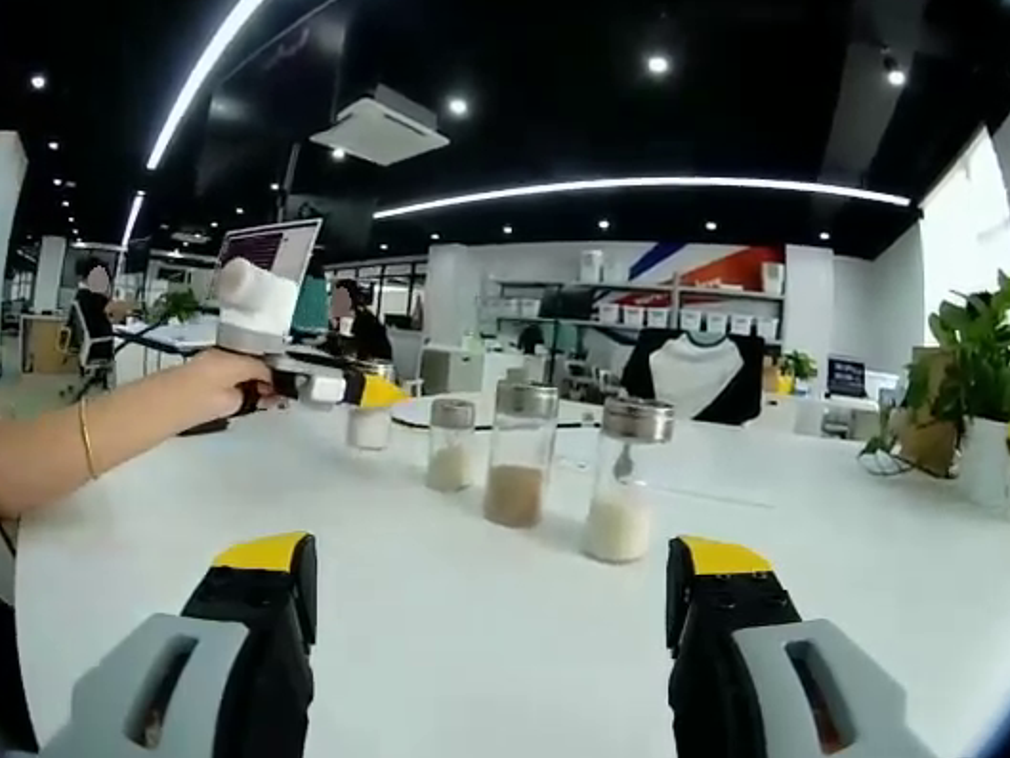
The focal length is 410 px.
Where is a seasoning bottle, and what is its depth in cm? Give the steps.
Pixel: (527, 407)
Opposite edges: (491, 451), (550, 458)
Apparent size = sqrt((550 - 491)^2 + (458 - 451)^2) = 59 px
True size: about 5.0 cm
Depth = focal length * true size / apparent size = 410 * 5.0 / 59 = 34.7 cm
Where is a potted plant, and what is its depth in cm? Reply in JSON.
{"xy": [795, 369], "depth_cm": 238.2}
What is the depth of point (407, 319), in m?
5.575
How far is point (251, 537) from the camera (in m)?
0.239
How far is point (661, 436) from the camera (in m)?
0.264
